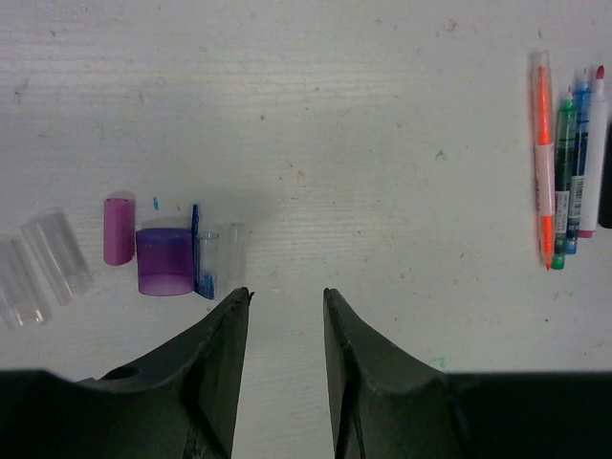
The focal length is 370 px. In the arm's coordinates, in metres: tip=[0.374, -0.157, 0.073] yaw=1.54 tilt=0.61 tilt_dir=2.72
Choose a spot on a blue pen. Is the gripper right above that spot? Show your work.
Blue pen: at (583, 91)
Spot straight below the gripper: (266, 247)
Error right in the picture ≈ 0.197 m
Error up in the picture ≈ 0.087 m
Picture right, in the arm's axes = (cos(yaw), sin(yaw)) = (cos(1.54), sin(1.54)) = (0.031, 1.000)
Picture up, in the arm's axes = (-sin(yaw), cos(yaw)) = (-1.000, 0.031)
Move = error right × picture right + error up × picture up = 0.197 × (0.031, 1.000) + 0.087 × (-1.000, 0.031) = (-0.081, 0.200) m
New position = tip + move = (0.374, -0.157) + (-0.081, 0.200) = (0.293, 0.043) m
Distance to move = √((-0.081)² + 0.200²) = 0.216 m
Lined up (within 0.02 m)? 0.216 ≥ 0.02, so no
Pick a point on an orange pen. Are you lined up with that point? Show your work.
Orange pen: at (542, 100)
Spot straight below the gripper: (266, 247)
Error right in the picture ≈ 0.166 m
Error up in the picture ≈ 0.080 m
Picture right, in the arm's axes = (cos(yaw), sin(yaw)) = (cos(1.54), sin(1.54)) = (0.031, 1.000)
Picture up, in the arm's axes = (-sin(yaw), cos(yaw)) = (-1.000, 0.031)
Move = error right × picture right + error up × picture up = 0.166 × (0.031, 1.000) + 0.080 × (-1.000, 0.031) = (-0.075, 0.168) m
New position = tip + move = (0.374, -0.157) + (-0.075, 0.168) = (0.299, 0.011) m
Distance to move = √((-0.075)² + 0.168²) = 0.184 m
Lined up (within 0.02 m)? 0.184 ≥ 0.02, so no
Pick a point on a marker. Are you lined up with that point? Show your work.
Marker: at (566, 119)
Spot straight below the gripper: (266, 247)
Error right in the picture ≈ 0.188 m
Error up in the picture ≈ 0.071 m
Picture right, in the arm's axes = (cos(yaw), sin(yaw)) = (cos(1.54), sin(1.54)) = (0.031, 1.000)
Picture up, in the arm's axes = (-sin(yaw), cos(yaw)) = (-1.000, 0.031)
Move = error right × picture right + error up × picture up = 0.188 × (0.031, 1.000) + 0.071 × (-1.000, 0.031) = (-0.065, 0.190) m
New position = tip + move = (0.374, -0.157) + (-0.065, 0.190) = (0.309, 0.033) m
Distance to move = √((-0.065)² + 0.190²) = 0.201 m
Lined up (within 0.02 m)? 0.201 ≥ 0.02, so no
